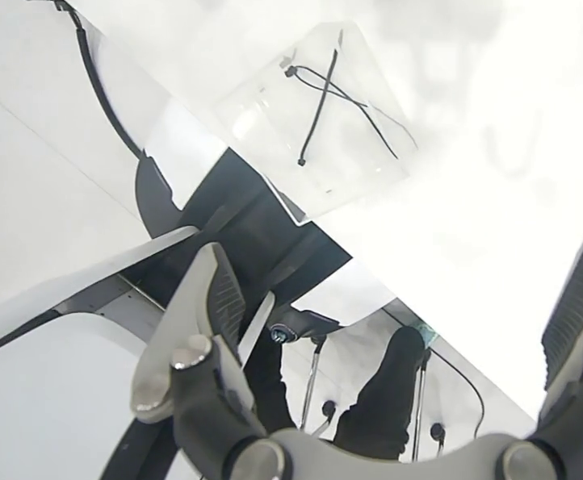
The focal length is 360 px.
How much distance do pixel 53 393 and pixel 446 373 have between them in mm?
1234

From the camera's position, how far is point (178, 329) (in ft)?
0.330

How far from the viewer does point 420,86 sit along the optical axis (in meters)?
0.204

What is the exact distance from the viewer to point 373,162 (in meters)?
0.247

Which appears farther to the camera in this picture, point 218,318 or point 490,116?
point 490,116

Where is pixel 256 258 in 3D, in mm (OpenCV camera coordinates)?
(-55, 33, 747)

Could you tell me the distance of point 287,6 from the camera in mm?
220

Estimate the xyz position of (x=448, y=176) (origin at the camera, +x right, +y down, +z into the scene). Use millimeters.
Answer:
(106, -43, 225)

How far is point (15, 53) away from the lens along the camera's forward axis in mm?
1344

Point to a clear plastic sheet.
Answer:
(271, 138)

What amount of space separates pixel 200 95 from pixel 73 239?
1.667 metres

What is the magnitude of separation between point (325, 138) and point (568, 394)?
0.737 ft

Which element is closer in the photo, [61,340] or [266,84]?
[266,84]

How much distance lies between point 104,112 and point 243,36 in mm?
1202

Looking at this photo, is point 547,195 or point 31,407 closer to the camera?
point 547,195

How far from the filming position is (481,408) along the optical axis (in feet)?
4.175

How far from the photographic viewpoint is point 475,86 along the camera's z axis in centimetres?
18.7

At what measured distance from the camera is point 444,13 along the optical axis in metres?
0.176
